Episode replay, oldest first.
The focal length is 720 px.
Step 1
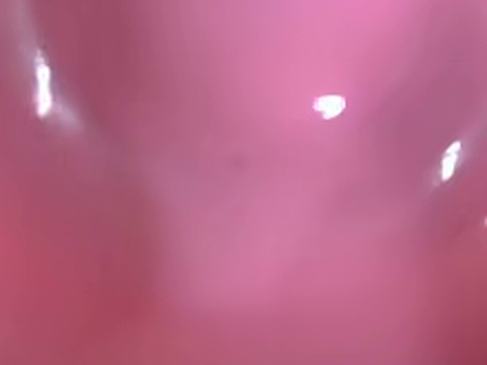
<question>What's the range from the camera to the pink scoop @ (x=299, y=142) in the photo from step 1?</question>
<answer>about 8.5 cm</answer>
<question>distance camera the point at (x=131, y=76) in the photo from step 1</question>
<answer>about 8.6 cm</answer>
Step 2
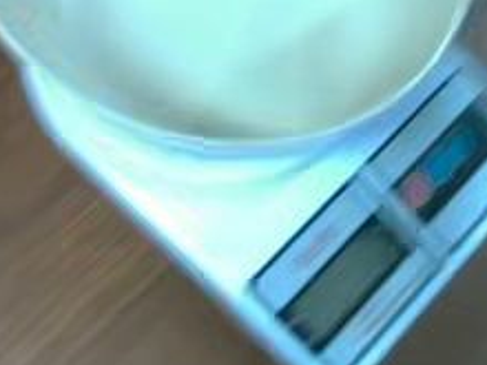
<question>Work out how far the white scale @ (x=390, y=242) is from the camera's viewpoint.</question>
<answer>about 29.8 cm</answer>
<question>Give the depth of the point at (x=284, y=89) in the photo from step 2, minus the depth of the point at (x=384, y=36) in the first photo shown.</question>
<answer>20.4 cm</answer>
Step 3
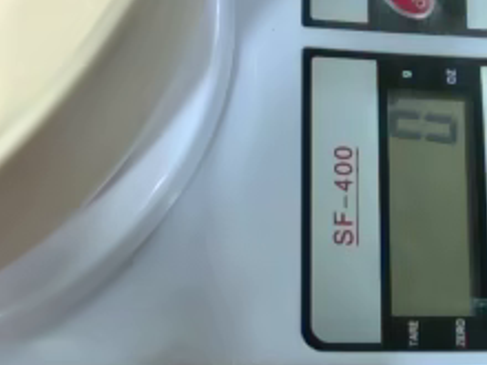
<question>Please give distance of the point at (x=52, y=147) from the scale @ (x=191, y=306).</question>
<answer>about 7.5 cm</answer>
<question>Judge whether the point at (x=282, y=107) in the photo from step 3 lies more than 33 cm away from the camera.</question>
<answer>no</answer>
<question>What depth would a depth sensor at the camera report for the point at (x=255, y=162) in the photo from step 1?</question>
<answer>about 8.5 cm</answer>
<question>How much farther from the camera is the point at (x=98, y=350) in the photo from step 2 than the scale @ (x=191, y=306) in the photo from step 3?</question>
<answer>14.1 cm</answer>
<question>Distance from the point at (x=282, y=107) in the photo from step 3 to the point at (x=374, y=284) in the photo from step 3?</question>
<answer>about 4.4 cm</answer>
